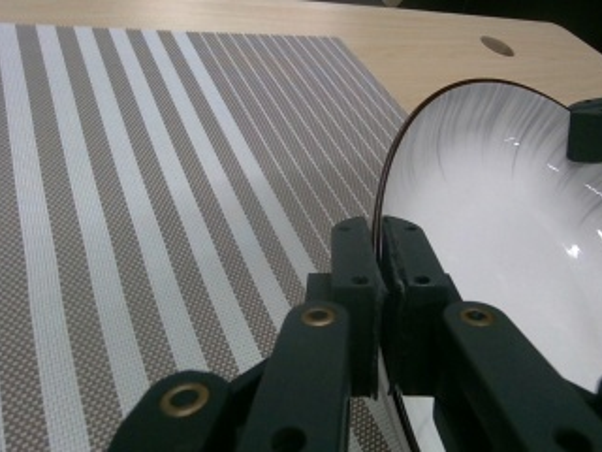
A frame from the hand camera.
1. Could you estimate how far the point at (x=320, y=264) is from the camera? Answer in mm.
I'd estimate 223mm.
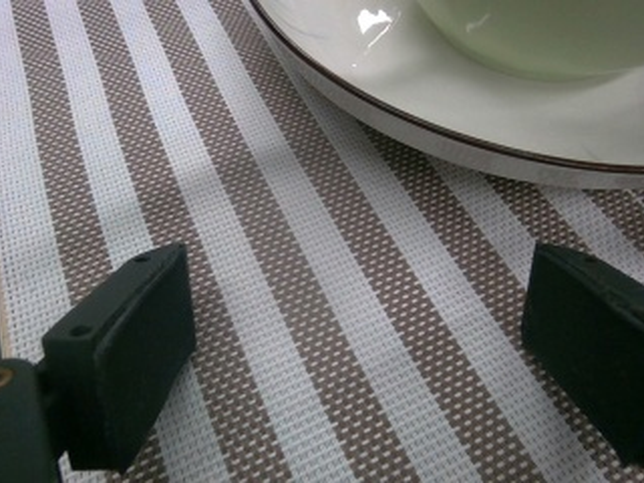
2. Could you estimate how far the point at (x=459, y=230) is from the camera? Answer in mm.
I'd estimate 117mm.
